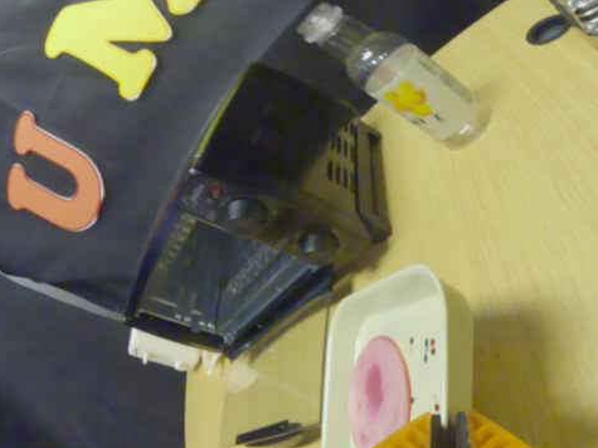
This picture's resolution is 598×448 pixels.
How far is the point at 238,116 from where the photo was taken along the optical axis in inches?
14.55

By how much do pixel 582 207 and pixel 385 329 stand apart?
0.491 ft

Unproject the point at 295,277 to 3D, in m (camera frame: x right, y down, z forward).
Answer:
(-0.005, 0.062, 0.422)

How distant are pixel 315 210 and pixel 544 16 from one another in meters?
0.336

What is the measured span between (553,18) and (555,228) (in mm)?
276

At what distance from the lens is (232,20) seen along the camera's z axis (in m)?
0.598

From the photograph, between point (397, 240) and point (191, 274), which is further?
point (191, 274)

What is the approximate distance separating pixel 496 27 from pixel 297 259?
15.12 inches

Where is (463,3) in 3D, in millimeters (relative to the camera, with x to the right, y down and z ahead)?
(214, -398, 504)

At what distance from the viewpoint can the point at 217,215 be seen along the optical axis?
0.334m

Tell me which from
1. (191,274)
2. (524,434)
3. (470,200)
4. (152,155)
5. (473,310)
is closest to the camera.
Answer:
(524,434)

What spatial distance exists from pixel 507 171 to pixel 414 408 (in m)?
0.215

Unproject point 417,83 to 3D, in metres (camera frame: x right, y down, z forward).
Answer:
(0.087, -0.130, 0.299)

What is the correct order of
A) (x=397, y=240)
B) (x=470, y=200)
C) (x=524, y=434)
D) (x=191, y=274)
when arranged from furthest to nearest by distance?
(x=191, y=274) > (x=397, y=240) > (x=470, y=200) > (x=524, y=434)

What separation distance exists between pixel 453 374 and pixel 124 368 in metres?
0.942

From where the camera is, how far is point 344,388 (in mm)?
219

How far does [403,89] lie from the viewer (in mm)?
304

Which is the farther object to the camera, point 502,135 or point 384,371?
point 502,135

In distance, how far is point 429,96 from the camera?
304 mm

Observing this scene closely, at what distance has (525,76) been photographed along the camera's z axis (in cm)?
30.7

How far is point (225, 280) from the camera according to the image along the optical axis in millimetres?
607

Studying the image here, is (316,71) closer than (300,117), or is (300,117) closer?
(300,117)

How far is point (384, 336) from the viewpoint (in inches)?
8.09
